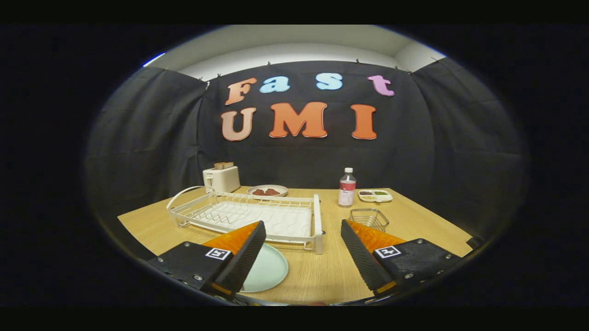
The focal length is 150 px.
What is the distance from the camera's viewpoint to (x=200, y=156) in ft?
3.245

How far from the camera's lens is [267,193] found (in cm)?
74.6

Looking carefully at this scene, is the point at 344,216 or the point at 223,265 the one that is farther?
the point at 344,216

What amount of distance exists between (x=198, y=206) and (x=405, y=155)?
3.812 ft

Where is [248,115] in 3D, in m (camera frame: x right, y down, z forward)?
(-0.330, -0.438, 0.915)

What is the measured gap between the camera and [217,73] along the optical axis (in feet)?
3.183

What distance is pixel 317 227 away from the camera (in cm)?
26.3

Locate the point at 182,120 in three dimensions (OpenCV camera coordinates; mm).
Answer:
(-871, -447, 826)

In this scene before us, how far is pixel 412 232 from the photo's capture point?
12.01 inches

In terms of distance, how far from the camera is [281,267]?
23.2 centimetres

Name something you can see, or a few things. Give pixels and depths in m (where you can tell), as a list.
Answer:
- wooden table (414,221): 0.360 m
- shallow bowl (267,190): 0.792 m
- white toaster (222,178): 0.656 m
- upright clear bottle (347,187)

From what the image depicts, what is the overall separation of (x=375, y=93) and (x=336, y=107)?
30.9 centimetres

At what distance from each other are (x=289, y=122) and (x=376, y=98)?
0.598 metres

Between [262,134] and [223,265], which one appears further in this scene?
[262,134]

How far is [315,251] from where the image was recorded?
0.298 m

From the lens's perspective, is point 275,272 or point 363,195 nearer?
point 275,272

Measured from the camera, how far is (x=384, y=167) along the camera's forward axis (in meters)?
0.814

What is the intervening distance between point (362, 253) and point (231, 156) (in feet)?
3.421
